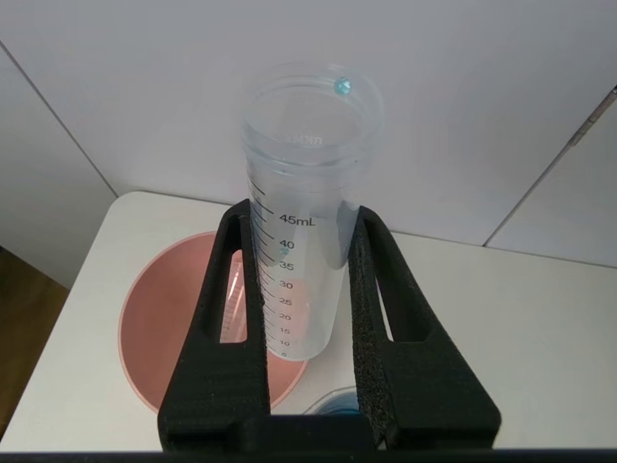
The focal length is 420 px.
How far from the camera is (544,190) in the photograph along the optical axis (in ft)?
1.065

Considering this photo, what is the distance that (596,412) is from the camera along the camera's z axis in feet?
1.145

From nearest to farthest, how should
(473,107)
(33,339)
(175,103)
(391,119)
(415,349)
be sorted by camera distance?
(415,349) < (473,107) < (391,119) < (175,103) < (33,339)

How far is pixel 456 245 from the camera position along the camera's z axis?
41.6 cm

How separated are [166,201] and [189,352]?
0.392 m

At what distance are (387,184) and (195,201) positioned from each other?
208mm

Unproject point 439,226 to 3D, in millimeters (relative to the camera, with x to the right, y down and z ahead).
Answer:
(120, -5, 398)

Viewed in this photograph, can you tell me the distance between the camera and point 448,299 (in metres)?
0.392

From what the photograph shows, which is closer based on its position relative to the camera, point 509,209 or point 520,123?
point 520,123

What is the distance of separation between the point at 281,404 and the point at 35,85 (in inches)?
13.18

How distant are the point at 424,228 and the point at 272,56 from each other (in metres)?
0.228

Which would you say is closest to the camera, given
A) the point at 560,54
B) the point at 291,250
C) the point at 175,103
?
the point at 291,250

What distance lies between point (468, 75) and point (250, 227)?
0.617ft

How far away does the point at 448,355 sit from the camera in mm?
78

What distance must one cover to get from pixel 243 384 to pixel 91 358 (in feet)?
1.202

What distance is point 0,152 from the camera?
0.423m

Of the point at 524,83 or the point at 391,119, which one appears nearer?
the point at 524,83

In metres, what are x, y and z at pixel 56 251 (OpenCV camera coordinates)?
(-0.478, 0.039, 0.739)

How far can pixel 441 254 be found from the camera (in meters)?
0.411

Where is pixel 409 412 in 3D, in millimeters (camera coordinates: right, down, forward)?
(16, 29, 69)

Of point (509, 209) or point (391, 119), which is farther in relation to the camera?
point (509, 209)

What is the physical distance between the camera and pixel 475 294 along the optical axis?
0.393 meters

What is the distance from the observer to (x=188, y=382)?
0.236 feet
